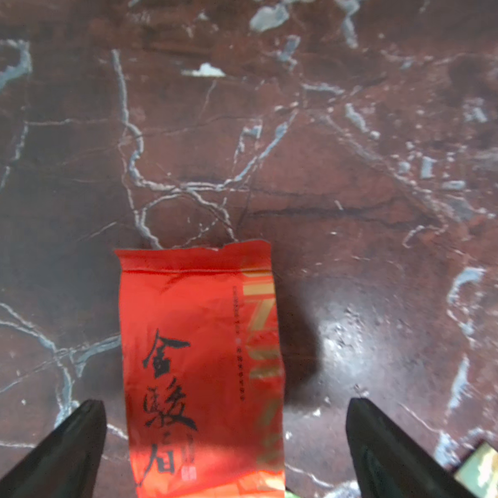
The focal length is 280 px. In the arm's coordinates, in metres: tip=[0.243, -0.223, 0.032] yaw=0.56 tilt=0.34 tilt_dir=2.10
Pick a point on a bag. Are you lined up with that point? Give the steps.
Bag: at (204, 370)
Going straight down, the gripper lands at: (225, 405)
Gap right in the image ≈ -0.007 m
Gap up in the image ≈ 0.011 m
Image right, in the arm's axes = (cos(yaw), sin(yaw)) = (cos(0.56), sin(0.56)) = (0.847, 0.531)
Image up, in the arm's axes = (-sin(yaw), cos(yaw)) = (-0.531, 0.847)
Move = gap right · image right + gap up · image up = -0.007 · (0.847, 0.531) + 0.011 · (-0.531, 0.847) = (-0.012, 0.006) m
New position = tip + move = (0.243, -0.223) + (-0.012, 0.006) = (0.231, -0.217) m
Distance to move = √((-0.012)² + 0.006²) = 0.013 m
Lined up (within 0.02 m)? 0.013 < 0.02, so yes
